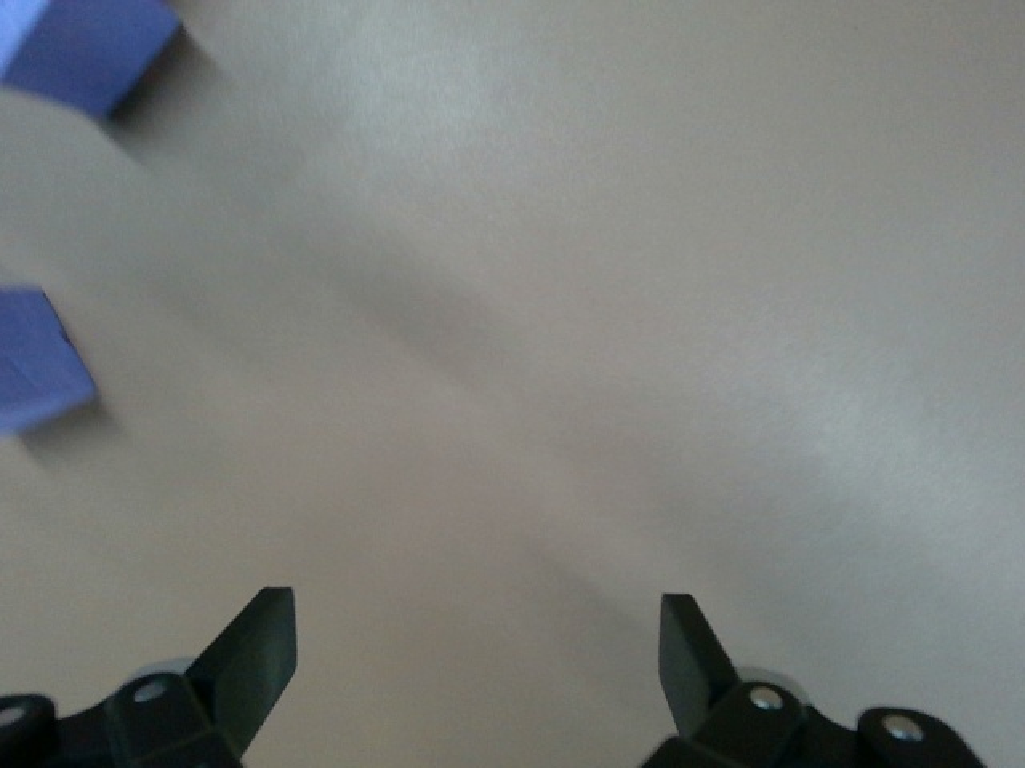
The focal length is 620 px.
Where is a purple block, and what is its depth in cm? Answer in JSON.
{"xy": [44, 376], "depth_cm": 30.1}
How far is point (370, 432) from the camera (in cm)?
31.6
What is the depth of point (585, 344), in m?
0.299
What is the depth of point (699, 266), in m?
0.287
